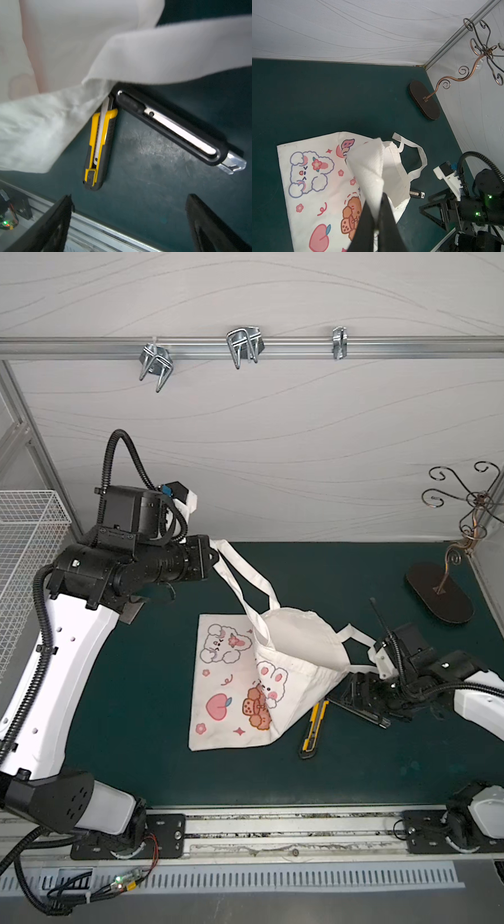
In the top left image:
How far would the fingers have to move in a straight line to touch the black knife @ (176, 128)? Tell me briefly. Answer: Distance is 0.089 meters.
